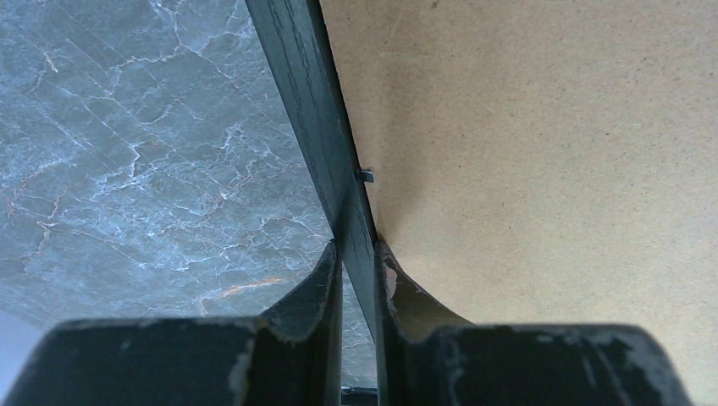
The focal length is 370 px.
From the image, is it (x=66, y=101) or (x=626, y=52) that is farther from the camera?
(x=66, y=101)

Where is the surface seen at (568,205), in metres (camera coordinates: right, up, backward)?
(0.073, -0.001, -0.131)

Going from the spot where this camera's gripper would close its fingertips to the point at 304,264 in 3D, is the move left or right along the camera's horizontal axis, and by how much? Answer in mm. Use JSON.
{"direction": "left", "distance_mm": 29}

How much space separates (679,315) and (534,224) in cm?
9.7

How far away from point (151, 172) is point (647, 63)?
6.89 inches

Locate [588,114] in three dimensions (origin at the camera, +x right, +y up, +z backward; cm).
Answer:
(6.5, 2.6, -10.5)

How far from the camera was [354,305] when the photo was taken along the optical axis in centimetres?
21.0

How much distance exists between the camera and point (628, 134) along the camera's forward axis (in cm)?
10.7

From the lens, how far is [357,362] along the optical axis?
0.273 m

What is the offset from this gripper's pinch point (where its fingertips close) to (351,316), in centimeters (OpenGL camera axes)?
(-0.6, -5.0, -7.2)

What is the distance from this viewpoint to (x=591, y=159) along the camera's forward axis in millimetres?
115

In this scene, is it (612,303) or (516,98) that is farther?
(612,303)

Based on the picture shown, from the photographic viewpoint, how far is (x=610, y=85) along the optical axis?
0.098 m

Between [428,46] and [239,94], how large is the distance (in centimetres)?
6.3

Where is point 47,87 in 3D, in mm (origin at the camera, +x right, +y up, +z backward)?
(-113, 42, -130)

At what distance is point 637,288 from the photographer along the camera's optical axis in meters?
0.158

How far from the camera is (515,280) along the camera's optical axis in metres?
0.168

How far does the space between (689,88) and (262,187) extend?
14.1cm

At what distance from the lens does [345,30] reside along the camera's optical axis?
9.8cm

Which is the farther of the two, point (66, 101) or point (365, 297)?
point (365, 297)

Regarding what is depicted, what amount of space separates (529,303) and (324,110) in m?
0.137

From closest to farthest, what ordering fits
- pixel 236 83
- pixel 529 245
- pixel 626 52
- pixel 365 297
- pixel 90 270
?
pixel 626 52 → pixel 236 83 → pixel 529 245 → pixel 365 297 → pixel 90 270

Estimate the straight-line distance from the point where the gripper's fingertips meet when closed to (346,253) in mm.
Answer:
17

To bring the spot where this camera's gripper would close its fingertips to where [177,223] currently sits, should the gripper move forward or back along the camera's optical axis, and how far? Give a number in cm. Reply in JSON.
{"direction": "forward", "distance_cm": 2.9}

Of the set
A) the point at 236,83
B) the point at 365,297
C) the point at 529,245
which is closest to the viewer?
the point at 236,83

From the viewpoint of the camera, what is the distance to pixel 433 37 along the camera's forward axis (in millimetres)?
96

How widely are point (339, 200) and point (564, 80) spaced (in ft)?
0.275
